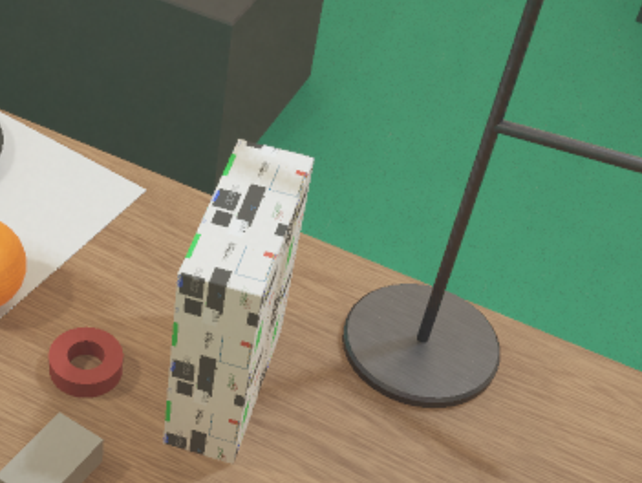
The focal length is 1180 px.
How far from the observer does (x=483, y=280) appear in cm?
231.8

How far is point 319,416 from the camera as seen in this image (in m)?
0.992

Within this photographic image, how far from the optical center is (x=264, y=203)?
872 millimetres

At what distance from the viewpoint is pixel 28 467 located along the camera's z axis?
2.873 feet

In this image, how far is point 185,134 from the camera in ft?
7.549
